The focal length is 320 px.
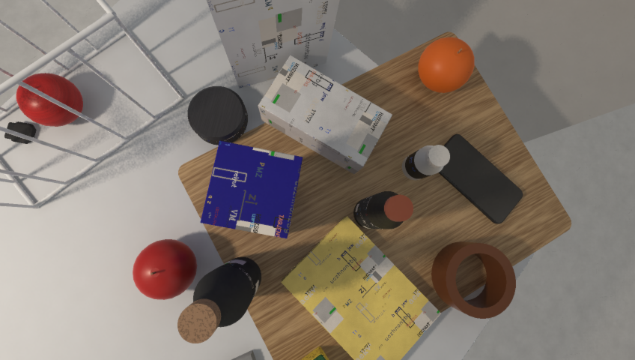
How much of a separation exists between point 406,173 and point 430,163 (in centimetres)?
7.6

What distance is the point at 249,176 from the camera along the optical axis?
0.962 feet

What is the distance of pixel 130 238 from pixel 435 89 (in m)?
0.519

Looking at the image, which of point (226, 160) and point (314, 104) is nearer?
point (226, 160)

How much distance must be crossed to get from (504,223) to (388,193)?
259mm

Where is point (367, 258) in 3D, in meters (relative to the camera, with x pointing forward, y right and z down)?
(0.483, 0.074, 0.117)

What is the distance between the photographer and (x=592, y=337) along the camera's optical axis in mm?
1446

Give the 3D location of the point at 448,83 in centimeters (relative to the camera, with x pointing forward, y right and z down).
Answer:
(49.5, 20.0, -14.7)

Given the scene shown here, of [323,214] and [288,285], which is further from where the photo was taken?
[323,214]

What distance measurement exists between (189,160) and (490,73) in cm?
71.3

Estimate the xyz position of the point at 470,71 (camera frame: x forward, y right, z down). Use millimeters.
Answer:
(492, 233, -164)

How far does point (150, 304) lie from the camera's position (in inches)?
18.41

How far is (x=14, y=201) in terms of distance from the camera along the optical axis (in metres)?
0.472

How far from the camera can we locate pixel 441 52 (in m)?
0.483

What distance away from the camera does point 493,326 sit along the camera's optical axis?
1.416 metres

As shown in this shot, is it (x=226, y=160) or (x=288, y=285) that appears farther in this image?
(x=288, y=285)

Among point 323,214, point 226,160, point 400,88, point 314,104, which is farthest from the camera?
point 400,88

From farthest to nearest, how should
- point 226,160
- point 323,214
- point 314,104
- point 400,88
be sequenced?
point 400,88
point 323,214
point 314,104
point 226,160

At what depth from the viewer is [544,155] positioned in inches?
61.03

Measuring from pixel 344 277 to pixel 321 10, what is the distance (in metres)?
0.361

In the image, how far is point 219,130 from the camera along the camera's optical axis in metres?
0.476

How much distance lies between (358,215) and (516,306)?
4.471ft

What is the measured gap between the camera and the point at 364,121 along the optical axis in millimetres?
461
